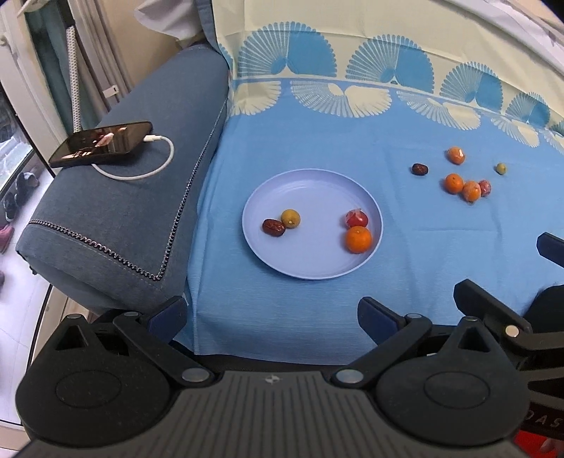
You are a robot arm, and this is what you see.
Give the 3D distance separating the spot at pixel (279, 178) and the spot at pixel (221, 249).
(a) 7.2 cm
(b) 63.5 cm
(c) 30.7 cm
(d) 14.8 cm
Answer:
(d) 14.8 cm
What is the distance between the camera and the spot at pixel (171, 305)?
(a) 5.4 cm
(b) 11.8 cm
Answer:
(b) 11.8 cm
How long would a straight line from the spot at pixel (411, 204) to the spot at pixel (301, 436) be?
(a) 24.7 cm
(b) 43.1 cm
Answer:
(b) 43.1 cm
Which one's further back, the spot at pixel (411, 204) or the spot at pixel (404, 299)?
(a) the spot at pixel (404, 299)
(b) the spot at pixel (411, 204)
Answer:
(b) the spot at pixel (411, 204)
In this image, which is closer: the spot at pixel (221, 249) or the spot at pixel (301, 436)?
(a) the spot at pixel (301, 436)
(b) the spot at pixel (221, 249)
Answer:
(a) the spot at pixel (301, 436)
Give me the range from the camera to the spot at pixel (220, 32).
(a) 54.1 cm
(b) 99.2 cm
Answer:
(a) 54.1 cm
